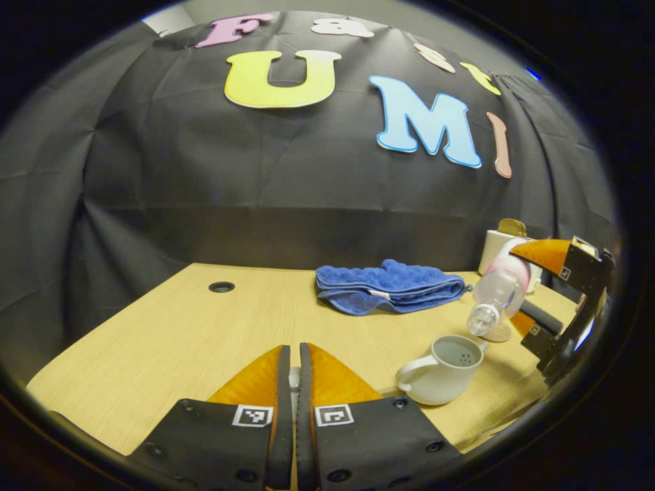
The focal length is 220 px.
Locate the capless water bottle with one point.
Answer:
[496,293]

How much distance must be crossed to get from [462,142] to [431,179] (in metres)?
0.209

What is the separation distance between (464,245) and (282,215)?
0.564m

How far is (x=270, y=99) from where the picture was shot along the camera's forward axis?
1.384 ft

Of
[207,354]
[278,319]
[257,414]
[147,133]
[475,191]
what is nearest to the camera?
[257,414]

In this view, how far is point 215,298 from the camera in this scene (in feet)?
1.193

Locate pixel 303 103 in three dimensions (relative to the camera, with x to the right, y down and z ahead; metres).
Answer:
(-0.041, -0.404, 0.440)

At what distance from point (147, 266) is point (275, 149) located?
0.519 meters

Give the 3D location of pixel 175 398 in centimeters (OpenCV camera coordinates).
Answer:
(-13.8, 17.1, 12.1)

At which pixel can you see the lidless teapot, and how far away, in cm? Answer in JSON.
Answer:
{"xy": [443, 369], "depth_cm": 14.8}

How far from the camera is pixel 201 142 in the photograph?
418mm

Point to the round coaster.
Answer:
[499,333]

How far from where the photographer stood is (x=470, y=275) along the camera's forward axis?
0.603 m

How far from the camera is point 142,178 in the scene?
0.394 m

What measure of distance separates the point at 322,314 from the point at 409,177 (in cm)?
44.5

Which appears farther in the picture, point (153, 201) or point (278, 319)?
point (153, 201)

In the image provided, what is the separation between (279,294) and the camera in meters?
0.427

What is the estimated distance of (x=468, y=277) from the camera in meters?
0.590

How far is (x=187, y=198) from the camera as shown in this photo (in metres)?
0.457

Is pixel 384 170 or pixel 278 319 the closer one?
pixel 278 319
